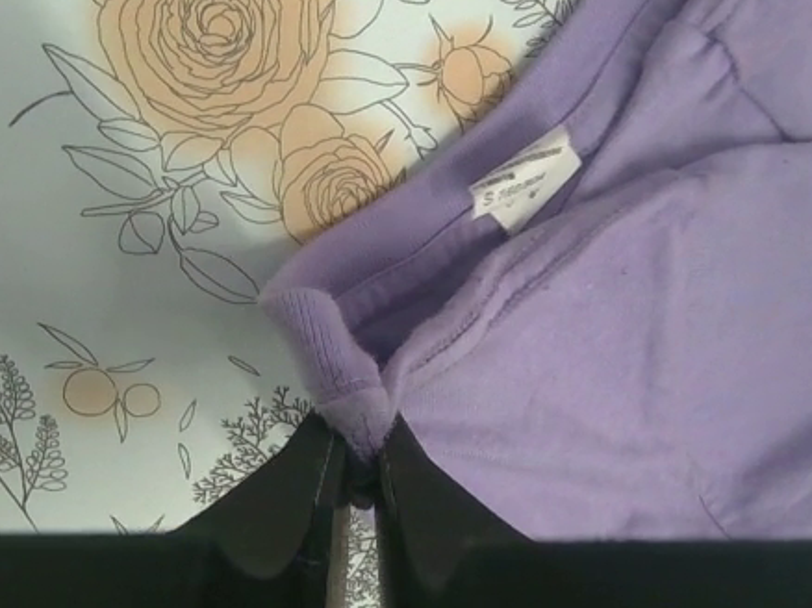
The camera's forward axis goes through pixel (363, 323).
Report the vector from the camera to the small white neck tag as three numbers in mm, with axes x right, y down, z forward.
(35, -30, 170)

